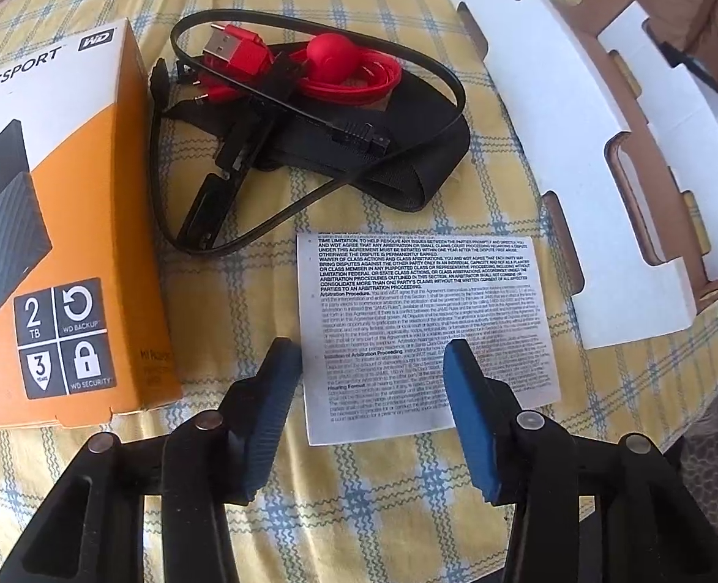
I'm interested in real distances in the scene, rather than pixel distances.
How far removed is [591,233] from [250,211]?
143 millimetres

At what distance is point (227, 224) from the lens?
0.134 metres

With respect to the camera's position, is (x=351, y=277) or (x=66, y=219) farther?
(x=351, y=277)

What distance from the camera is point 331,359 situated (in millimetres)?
132

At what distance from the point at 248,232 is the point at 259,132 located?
0.040 metres

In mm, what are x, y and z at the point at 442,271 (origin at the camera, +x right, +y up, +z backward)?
(34, 8, -150)

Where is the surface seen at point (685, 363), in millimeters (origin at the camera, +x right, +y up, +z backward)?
(211, -54, -175)

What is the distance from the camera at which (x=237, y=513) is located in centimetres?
11.1

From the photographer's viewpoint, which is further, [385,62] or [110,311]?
[385,62]

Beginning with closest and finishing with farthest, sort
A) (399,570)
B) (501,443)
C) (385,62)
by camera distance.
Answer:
(501,443)
(399,570)
(385,62)

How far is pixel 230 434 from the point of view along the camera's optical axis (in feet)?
0.259

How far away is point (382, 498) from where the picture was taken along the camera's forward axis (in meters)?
0.124

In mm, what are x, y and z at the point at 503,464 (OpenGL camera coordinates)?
(30, -37, -69)

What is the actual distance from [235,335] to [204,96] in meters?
0.100

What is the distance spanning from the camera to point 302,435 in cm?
12.3

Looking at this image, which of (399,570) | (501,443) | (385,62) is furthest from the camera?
(385,62)

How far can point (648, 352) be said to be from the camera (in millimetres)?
168

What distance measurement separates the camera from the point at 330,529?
116 mm

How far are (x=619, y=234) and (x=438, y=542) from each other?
0.466 ft

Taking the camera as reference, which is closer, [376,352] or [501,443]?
[501,443]

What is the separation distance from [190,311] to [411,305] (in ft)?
0.269

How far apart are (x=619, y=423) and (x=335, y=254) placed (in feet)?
0.538

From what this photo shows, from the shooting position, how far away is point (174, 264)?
0.126m
